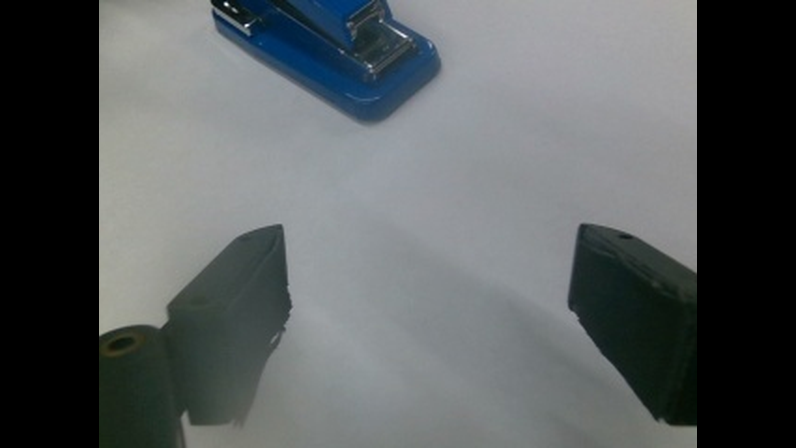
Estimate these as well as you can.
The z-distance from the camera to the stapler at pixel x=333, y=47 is one hundred seventy-three millimetres.
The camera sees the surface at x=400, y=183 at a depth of one hundred fifty-eight millimetres.
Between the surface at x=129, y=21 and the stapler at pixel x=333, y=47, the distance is one hundred fifty-eight millimetres.
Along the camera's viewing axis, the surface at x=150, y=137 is one hundred ninety-one millimetres out.
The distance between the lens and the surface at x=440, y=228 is one hundred forty-seven millimetres.
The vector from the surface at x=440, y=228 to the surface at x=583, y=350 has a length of sixty millimetres.
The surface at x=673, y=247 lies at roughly one hundred thirty-two millimetres from the camera.
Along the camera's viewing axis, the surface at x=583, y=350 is one hundred twenty-one millimetres out.
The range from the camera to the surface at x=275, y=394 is one hundred twenty-seven millimetres.
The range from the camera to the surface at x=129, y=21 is two hundred forty-one millimetres.
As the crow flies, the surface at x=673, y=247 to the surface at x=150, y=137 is two hundred twenty-one millimetres.
